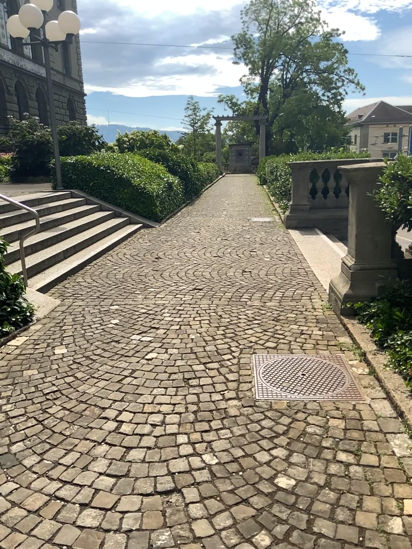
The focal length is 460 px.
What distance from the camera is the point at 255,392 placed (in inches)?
116

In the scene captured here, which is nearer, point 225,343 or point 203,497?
point 203,497

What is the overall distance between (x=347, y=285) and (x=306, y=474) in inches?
99.1

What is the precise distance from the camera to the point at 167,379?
3.16 metres

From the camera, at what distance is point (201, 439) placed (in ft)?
8.17

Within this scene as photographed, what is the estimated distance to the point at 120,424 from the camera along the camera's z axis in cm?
263

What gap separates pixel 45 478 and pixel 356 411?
69.0 inches

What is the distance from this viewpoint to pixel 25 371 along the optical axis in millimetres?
3369

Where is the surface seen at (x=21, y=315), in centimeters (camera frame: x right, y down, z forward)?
(-174, 44, 433)

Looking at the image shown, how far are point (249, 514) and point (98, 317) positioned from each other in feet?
9.65

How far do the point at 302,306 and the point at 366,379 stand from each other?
1472 mm

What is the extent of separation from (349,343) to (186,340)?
53.0 inches

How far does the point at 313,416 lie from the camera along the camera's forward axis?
2684 mm

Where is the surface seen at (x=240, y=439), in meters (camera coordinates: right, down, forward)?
(0.19, 0.93, 2.48)

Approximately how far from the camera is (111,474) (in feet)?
7.25

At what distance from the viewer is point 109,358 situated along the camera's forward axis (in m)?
3.53

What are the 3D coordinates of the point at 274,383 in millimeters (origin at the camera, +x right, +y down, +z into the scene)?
(467, 776, 3066)

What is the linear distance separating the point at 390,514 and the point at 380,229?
2.89 meters

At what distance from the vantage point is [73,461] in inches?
91.0
